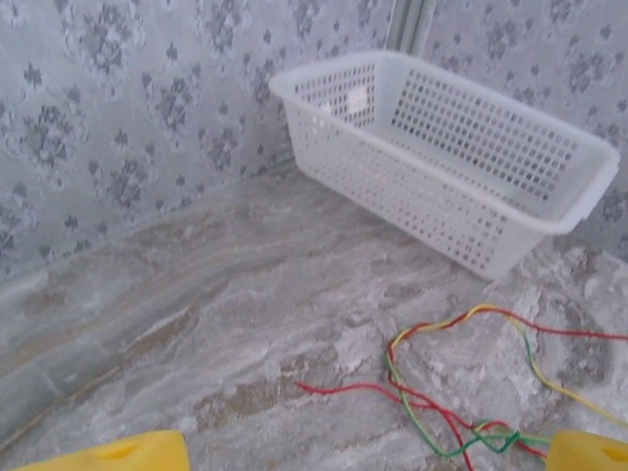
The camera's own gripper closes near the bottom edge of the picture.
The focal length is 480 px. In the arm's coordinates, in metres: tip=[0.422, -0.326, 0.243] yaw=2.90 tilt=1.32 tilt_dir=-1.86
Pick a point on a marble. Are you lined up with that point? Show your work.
Marble: pixel (186, 326)
Where the gripper would land if lowered straight down: below the image
Offset right in the image ≈ -0.108 m
Offset up in the image ≈ 0.216 m
Image right, in the arm's axes = (cos(yaw), sin(yaw)) = (cos(2.90), sin(2.90)) = (-0.971, 0.239)
Image up, in the arm's axes = (-sin(yaw), cos(yaw)) = (-0.239, -0.971)
Move = offset right × image right + offset up × image up = -0.108 × (-0.971, 0.239) + 0.216 × (-0.239, -0.971) = (0.053, -0.236) m
Target = tip + move = (0.422, -0.326) + (0.053, -0.236) = (0.475, -0.562) m
Distance to move = √(0.053² + (-0.236)²) = 0.242 m
Lined up (within 0.02 m)? 0.242 ≥ 0.02, so no
